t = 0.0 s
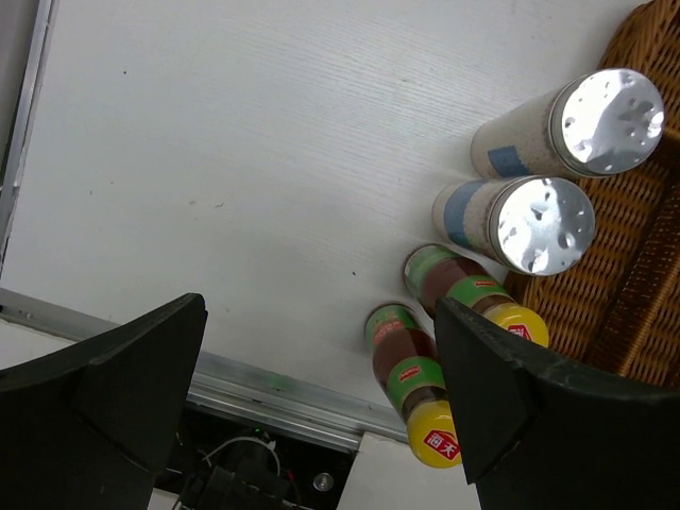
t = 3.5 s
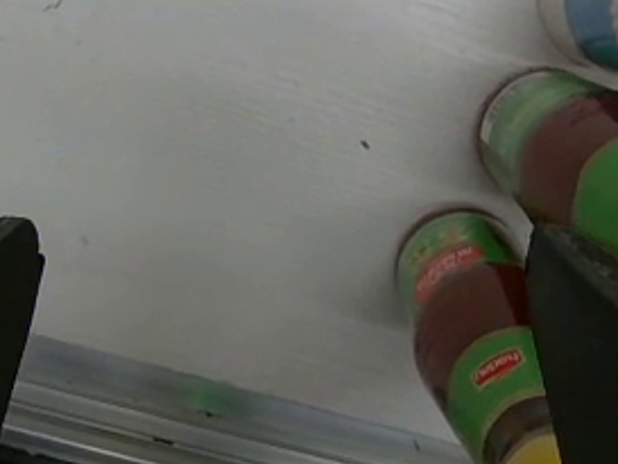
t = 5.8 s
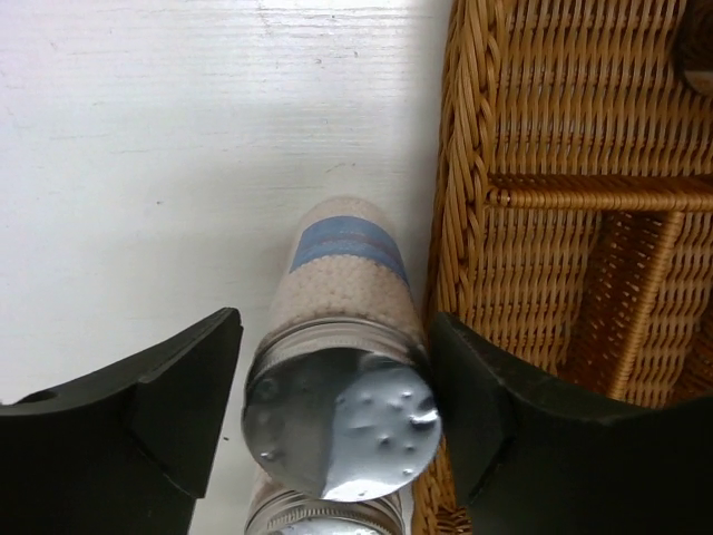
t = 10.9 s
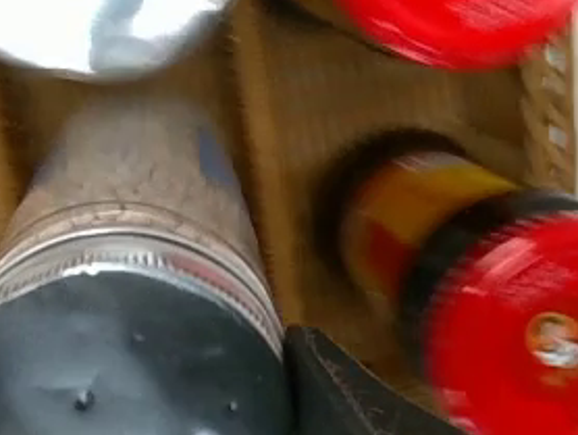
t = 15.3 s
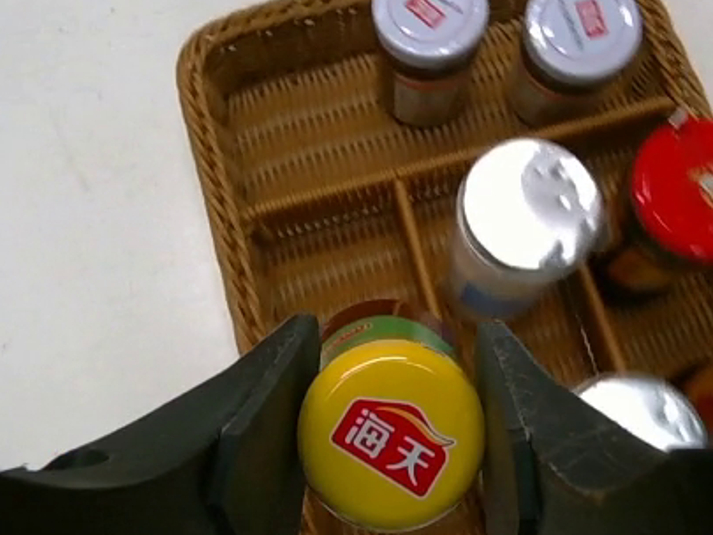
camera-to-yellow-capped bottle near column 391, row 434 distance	118 mm
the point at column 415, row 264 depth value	396 mm
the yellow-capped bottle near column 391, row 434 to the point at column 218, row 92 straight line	361 mm
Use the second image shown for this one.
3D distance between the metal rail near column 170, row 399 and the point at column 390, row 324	102 mm
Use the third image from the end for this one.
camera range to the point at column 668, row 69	220 mm
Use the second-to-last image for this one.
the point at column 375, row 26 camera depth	184 mm
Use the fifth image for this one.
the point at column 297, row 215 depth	404 mm
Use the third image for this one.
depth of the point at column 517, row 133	231 mm
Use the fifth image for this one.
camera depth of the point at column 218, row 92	439 mm
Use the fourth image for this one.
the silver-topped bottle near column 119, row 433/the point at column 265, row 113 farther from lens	the point at column 265, row 113
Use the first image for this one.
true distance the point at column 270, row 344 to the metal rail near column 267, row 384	42 mm
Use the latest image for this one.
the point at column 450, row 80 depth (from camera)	386 mm
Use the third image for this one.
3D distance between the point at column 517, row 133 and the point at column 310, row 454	192 mm
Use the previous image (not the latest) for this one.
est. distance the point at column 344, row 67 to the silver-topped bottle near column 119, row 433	221 mm
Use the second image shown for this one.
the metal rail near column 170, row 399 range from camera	398 mm
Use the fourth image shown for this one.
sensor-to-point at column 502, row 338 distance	212 mm
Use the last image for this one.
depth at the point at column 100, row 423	426 mm
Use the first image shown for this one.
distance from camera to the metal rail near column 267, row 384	409 mm
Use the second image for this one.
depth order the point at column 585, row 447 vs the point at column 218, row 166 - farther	the point at column 218, row 166
